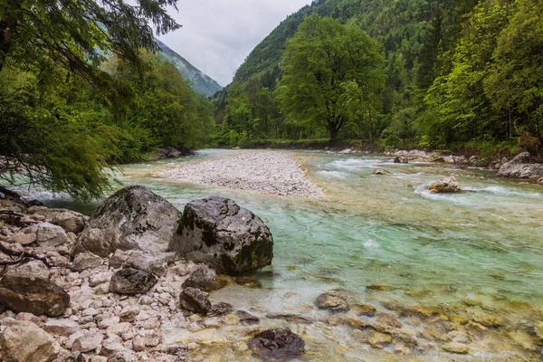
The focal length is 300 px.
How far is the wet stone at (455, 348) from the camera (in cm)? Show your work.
Edge pixels: (441, 346), (469, 349)
Real span ~ 26.1 cm
Span in the image = sqrt((469 - 441)**2 + (349 - 346)**2) = 28 px
Depth = focal length * real span / span in the image = 300 * 26.1 / 28 = 279.6 cm
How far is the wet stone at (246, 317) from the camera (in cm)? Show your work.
Edge pixels: (236, 314), (259, 320)
Real span ~ 26.3 cm
Span in the image = sqrt((259 - 236)**2 + (320 - 314)**2) = 24 px
Depth = focal length * real span / span in the image = 300 * 26.3 / 24 = 328.8 cm
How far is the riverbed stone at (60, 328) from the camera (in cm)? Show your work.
Edge pixels: (43, 324), (78, 329)
Real span ~ 32.9 cm
Span in the image = sqrt((78 - 43)**2 + (329 - 324)**2) = 35 px
Depth = focal length * real span / span in the image = 300 * 32.9 / 35 = 282.0 cm
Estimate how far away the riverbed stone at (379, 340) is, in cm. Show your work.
Edge pixels: (367, 336), (391, 342)
Real span ~ 24.4 cm
Span in the image = sqrt((391 - 367)**2 + (342 - 336)**2) = 25 px
Depth = focal length * real span / span in the image = 300 * 24.4 / 25 = 292.8 cm
